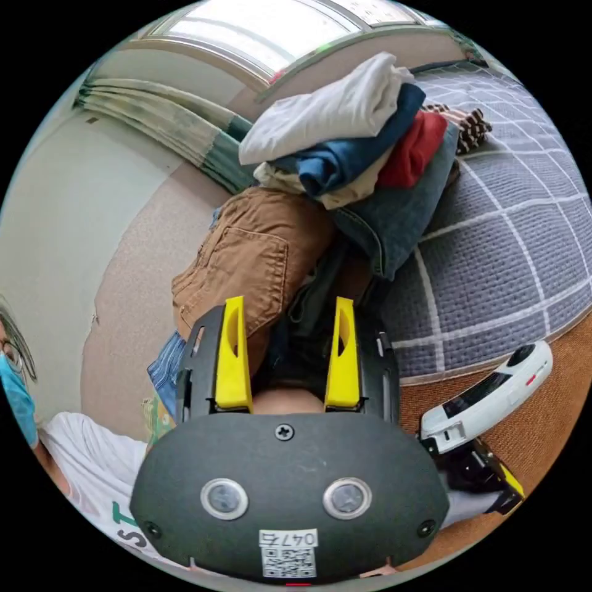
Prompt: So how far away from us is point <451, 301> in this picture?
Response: 17.3 centimetres

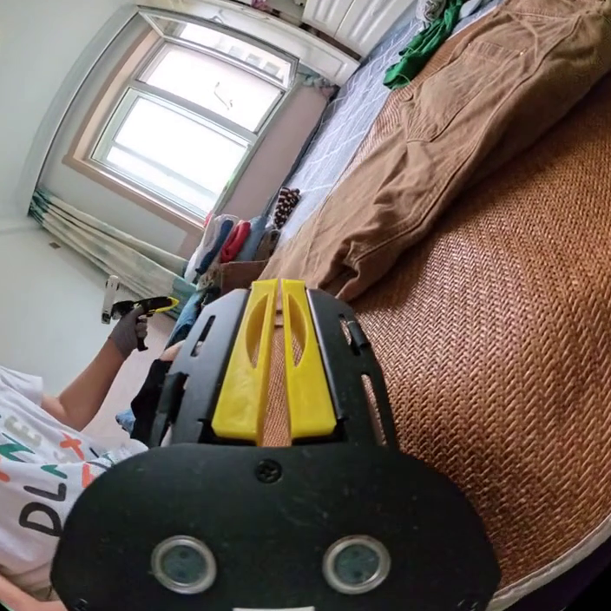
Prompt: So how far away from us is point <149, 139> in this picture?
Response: 184.5 centimetres

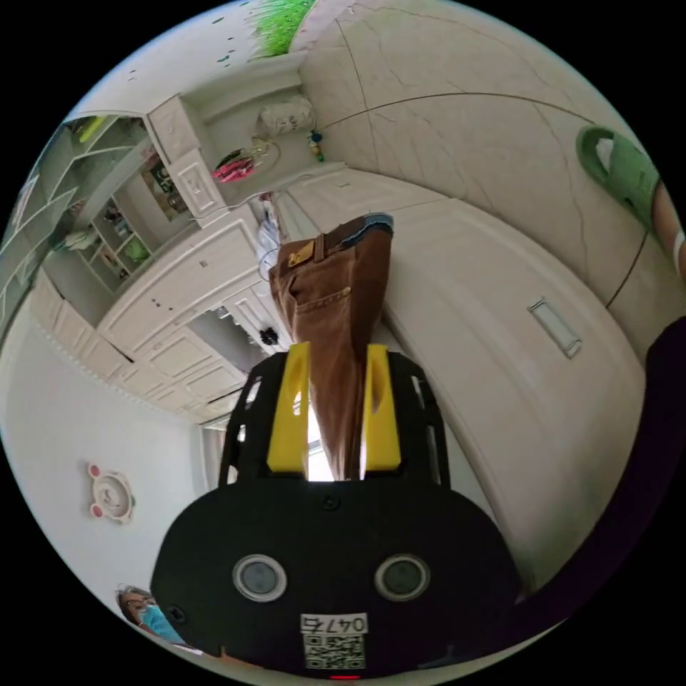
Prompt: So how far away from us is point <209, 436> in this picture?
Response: 263.3 centimetres

